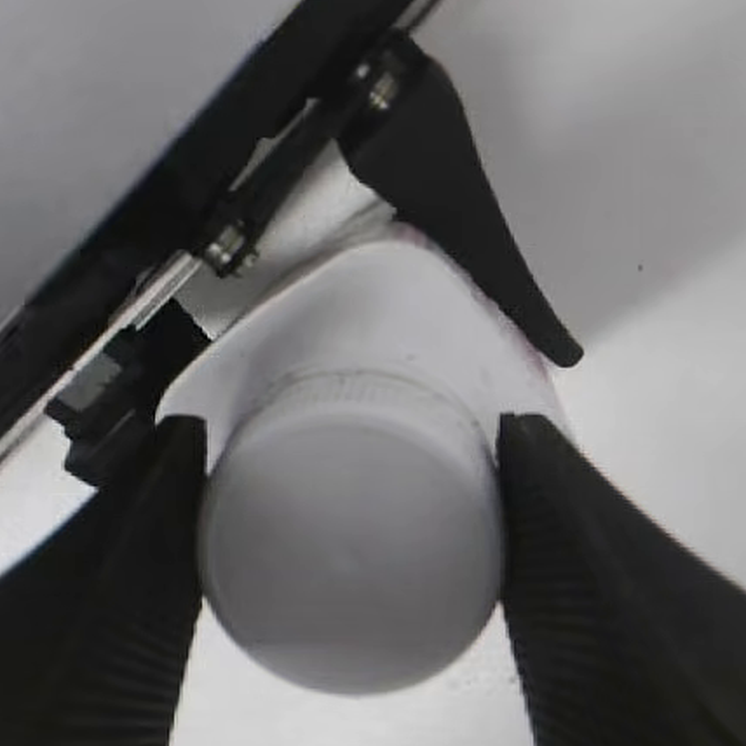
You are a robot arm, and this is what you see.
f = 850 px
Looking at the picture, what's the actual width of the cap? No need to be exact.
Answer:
4 centimetres
